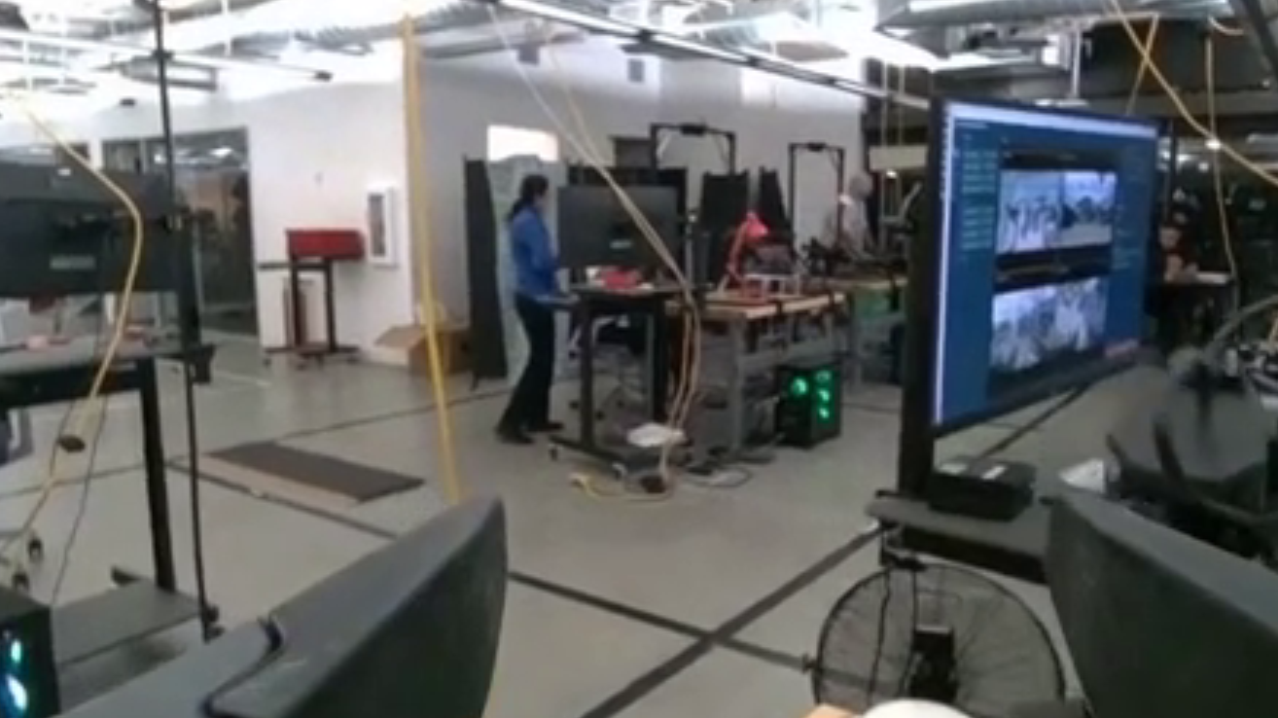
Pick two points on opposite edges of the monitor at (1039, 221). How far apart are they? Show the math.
Real span ≈ 42.4 cm
Edge pixels: (1031, 400), (1045, 108)
Span in the image = √((1045 − 1031)² + (400 − 108)²) = 292 px
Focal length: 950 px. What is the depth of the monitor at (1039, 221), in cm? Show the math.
Distance = focal length × real span ÷ span in the image = 950 × 42.4 ÷ 292 = 137.9 cm
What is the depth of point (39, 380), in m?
2.580
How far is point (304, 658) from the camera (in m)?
0.068
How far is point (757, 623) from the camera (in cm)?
329.6
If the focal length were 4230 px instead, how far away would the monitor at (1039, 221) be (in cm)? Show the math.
Distance = focal length × real span ÷ span in the image = 4230 × 42.4 ÷ 292 = 614.2 cm
